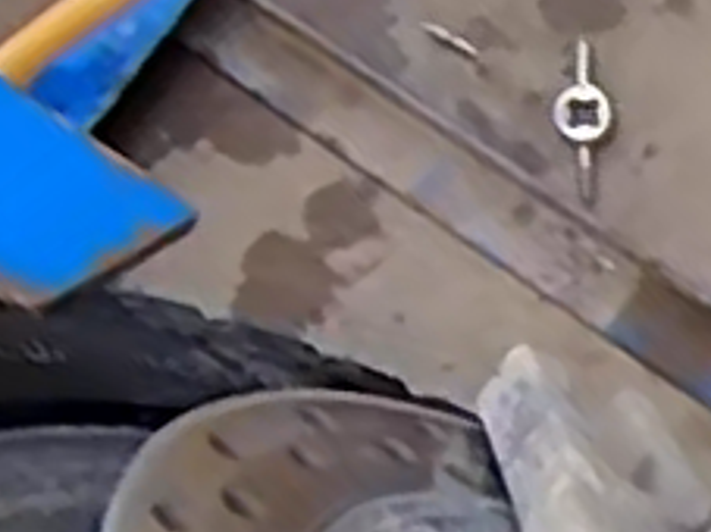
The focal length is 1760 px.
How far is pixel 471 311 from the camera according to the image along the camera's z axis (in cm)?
54.1

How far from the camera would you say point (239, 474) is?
10.82 inches

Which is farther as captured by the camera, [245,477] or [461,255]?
[461,255]

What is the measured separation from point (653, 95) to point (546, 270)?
0.210ft

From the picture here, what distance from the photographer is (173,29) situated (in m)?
0.548

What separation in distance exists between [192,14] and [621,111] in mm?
136

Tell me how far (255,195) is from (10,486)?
227mm

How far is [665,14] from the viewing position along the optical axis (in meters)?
0.543

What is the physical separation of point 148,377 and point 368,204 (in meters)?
0.180

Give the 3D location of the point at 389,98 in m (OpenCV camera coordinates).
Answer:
(0.011, -0.052, 0.549)

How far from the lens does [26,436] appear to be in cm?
34.2

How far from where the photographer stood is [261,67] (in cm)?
55.6

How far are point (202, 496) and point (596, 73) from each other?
1.007ft

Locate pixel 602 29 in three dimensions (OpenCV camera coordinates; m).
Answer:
(0.077, -0.074, 0.544)

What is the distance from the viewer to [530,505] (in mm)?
296

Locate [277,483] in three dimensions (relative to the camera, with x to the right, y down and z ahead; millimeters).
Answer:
(-12, 34, 282)

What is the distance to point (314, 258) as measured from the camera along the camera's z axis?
0.549 meters

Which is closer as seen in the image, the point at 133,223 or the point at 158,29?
the point at 133,223

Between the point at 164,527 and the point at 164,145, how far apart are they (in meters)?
0.321

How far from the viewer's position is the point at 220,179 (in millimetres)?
558
